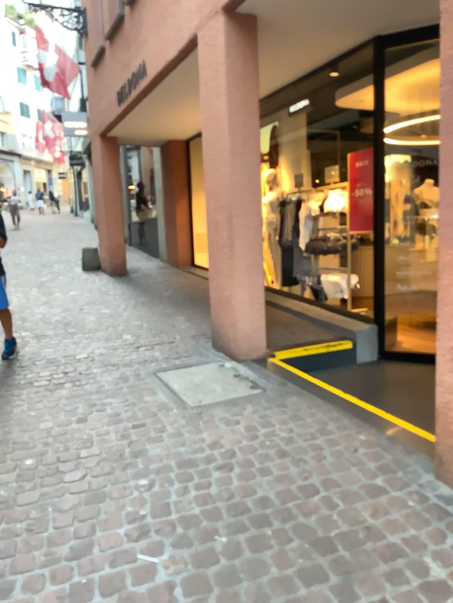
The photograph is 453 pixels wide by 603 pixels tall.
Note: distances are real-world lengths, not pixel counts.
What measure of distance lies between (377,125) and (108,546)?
3918 millimetres

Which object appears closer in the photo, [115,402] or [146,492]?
[146,492]

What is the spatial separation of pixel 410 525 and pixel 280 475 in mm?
586

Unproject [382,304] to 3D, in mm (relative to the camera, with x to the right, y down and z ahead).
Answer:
(1413, 81, 4461)

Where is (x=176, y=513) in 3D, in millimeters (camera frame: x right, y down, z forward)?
(-198, 894, 2020)

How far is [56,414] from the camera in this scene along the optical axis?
9.89 feet

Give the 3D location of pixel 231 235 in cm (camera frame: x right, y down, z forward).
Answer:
(4, -46, 382)

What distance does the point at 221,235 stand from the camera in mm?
3836

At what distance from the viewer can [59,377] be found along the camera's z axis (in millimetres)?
3652

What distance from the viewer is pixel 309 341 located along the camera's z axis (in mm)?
4551

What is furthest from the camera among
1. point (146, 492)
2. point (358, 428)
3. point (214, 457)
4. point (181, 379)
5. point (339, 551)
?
point (181, 379)

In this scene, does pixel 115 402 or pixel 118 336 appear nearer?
pixel 115 402

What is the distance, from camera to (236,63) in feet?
12.2

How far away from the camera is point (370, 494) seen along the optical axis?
209cm

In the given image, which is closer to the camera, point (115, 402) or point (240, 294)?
point (115, 402)

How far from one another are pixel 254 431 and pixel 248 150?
212cm

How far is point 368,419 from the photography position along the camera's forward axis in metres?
2.80

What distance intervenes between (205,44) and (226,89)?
536 mm

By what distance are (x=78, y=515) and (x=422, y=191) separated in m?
3.65

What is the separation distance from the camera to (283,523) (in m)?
1.94

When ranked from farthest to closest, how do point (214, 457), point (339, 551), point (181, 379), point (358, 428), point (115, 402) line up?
point (181, 379) → point (115, 402) → point (358, 428) → point (214, 457) → point (339, 551)

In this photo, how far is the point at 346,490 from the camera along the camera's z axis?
2.12 meters

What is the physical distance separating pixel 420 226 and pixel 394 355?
120 cm
